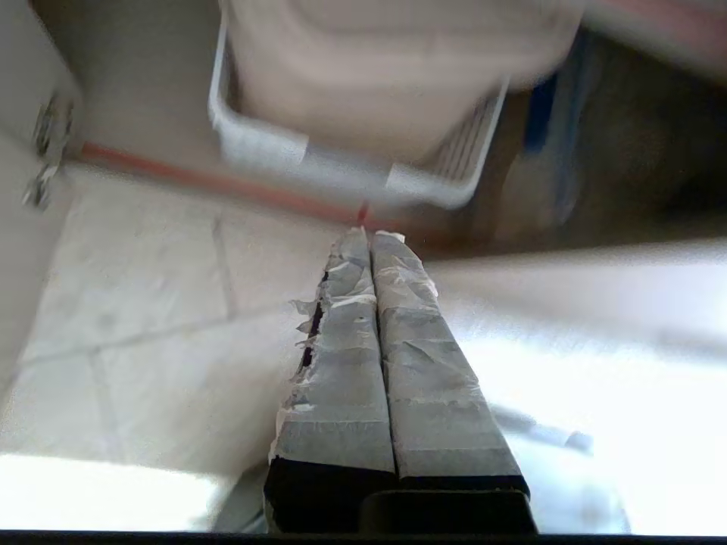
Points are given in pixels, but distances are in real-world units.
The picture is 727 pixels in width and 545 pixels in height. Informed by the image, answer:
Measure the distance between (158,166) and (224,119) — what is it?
21.6 cm

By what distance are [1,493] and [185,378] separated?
0.858 ft

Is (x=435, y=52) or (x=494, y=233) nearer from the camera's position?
(x=435, y=52)

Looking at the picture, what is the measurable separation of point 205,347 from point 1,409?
0.821ft

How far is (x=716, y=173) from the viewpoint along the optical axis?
560mm

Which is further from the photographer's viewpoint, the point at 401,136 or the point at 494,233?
the point at 494,233

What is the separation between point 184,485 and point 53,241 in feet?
1.184

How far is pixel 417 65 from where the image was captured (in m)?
0.326

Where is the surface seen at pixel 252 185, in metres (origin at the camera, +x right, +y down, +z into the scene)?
(-0.135, -0.106, 0.591)

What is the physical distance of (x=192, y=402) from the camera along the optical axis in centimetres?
64.9

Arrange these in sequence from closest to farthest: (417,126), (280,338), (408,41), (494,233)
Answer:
(408,41) → (417,126) → (494,233) → (280,338)

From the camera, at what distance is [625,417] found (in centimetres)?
92.1

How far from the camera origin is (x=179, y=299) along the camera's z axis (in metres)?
0.644

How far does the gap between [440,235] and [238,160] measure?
28.6 cm

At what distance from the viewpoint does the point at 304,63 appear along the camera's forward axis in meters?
0.313

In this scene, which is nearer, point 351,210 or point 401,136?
point 401,136

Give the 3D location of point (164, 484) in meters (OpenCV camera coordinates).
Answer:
(-0.268, 0.285, 0.640)

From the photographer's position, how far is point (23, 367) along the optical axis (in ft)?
1.899

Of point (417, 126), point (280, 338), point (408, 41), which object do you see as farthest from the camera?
point (280, 338)

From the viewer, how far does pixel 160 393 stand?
636mm

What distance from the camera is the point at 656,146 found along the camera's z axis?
54.7 centimetres

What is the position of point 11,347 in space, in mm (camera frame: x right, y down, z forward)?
(-381, 81, 504)

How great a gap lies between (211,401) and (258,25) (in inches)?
19.75
